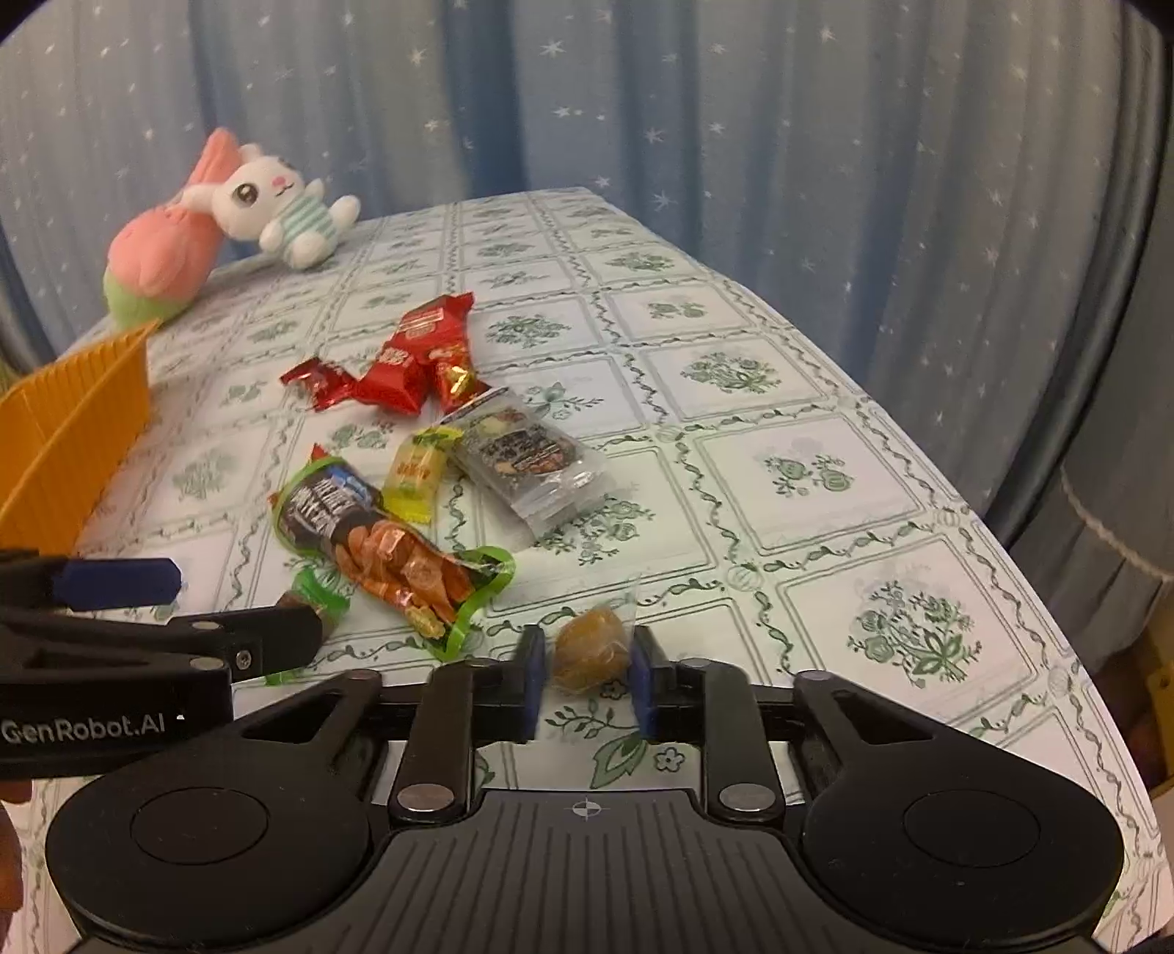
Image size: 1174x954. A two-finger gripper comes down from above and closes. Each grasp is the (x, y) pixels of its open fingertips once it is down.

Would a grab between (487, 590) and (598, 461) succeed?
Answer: No

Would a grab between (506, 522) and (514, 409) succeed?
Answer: No

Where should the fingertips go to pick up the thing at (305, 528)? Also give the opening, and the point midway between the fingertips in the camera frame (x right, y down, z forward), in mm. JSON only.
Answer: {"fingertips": [[354, 634], [454, 531]], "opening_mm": 54, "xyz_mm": [-63, 26, 186]}

